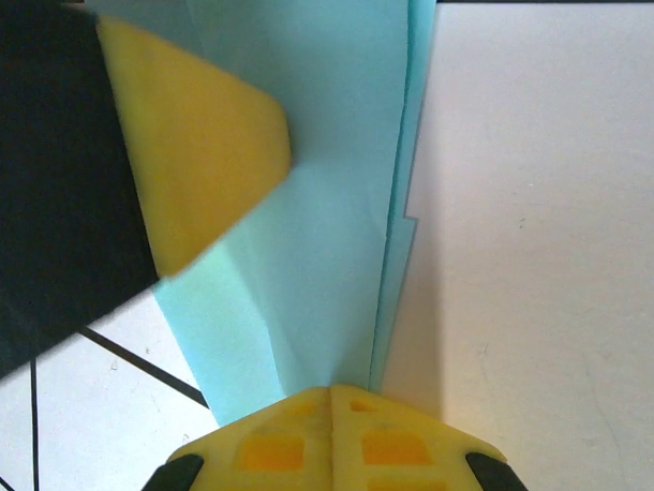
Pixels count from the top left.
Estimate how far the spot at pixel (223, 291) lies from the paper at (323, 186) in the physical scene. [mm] 38 mm
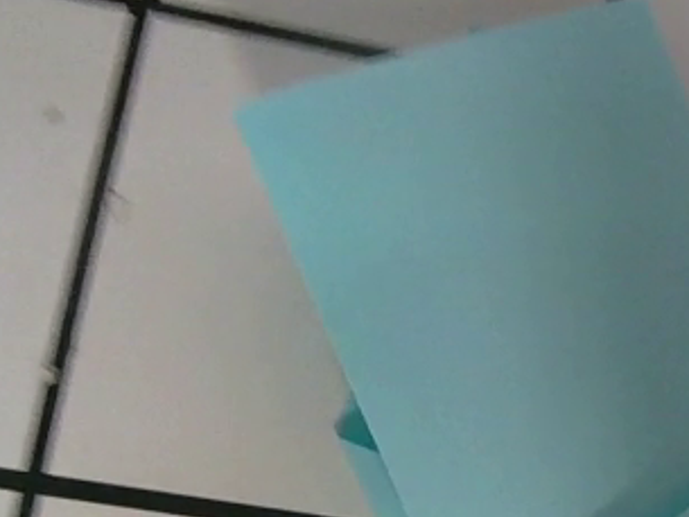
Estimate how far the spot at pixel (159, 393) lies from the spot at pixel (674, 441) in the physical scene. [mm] 102 mm
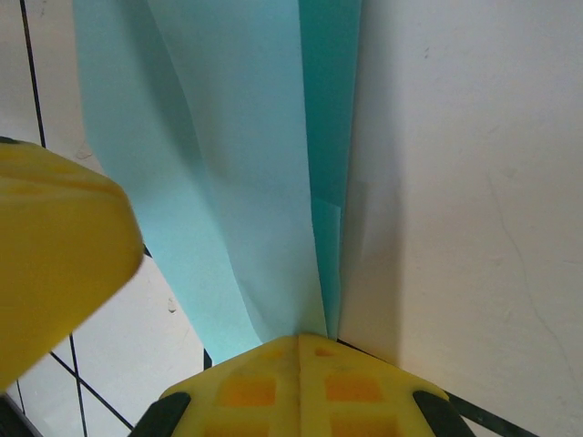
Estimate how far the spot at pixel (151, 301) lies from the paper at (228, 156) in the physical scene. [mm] 70 mm
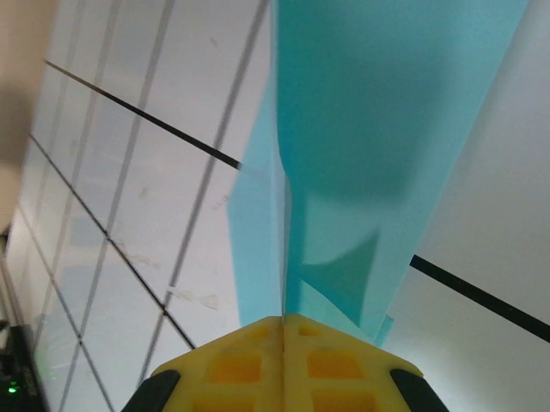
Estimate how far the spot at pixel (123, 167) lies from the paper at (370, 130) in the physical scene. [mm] 203 mm
